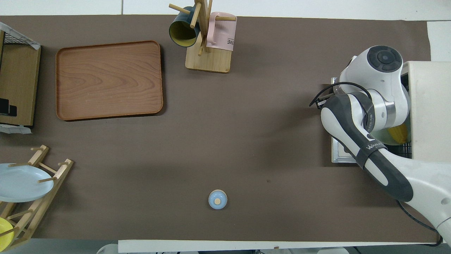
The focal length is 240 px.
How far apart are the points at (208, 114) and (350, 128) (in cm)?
48.6
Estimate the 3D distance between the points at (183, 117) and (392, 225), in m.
0.80
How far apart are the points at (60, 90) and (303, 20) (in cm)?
91.0
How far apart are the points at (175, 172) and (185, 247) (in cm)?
25.3
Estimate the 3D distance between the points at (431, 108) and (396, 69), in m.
0.29
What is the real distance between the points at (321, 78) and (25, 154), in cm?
108.1
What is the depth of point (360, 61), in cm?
51.8
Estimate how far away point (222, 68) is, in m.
0.86
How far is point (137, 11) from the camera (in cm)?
88.6
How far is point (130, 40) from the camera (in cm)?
87.6
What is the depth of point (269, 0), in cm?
89.2
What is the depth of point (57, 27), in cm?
88.2
